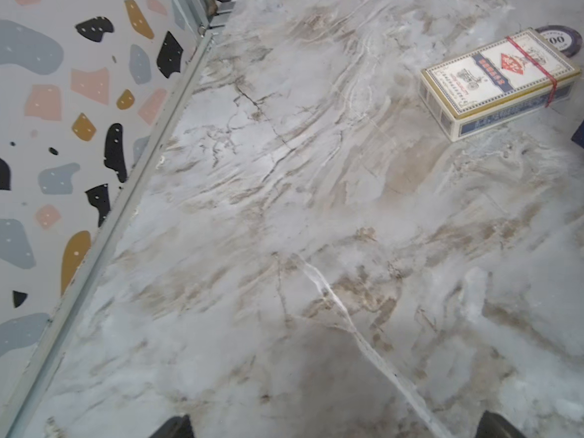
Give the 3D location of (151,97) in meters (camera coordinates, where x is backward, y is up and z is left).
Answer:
(-0.435, 0.133, 0.164)

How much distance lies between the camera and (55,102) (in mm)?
355

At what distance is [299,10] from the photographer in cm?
39.7

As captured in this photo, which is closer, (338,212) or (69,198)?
(338,212)

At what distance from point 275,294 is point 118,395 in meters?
0.102

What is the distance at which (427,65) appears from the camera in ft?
0.925

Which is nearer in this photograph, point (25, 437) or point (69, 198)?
point (25, 437)

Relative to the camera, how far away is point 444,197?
0.204 meters

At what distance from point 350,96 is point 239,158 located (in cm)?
10.5

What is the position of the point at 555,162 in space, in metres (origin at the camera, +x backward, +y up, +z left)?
(-0.193, 0.033, -0.167)

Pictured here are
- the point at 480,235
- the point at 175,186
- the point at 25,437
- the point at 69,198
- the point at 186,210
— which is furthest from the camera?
the point at 69,198

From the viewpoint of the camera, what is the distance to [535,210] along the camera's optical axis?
18.0 cm

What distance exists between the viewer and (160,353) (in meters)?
0.205

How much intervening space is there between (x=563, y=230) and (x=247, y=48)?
0.339 meters

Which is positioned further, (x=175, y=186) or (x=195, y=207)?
(x=175, y=186)

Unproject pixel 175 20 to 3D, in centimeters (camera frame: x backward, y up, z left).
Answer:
(-45.4, 22.9, 13.9)

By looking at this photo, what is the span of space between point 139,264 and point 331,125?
17.4cm

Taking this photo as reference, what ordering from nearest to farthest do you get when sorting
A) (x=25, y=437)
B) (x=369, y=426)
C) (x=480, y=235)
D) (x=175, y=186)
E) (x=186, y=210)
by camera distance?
(x=369, y=426) < (x=480, y=235) < (x=25, y=437) < (x=186, y=210) < (x=175, y=186)

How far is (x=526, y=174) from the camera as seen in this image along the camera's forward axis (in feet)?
0.640

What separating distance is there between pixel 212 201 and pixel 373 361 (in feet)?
0.535

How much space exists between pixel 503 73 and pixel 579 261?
134mm

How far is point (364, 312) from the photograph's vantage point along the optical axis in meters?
0.179

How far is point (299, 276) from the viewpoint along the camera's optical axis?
0.205 m
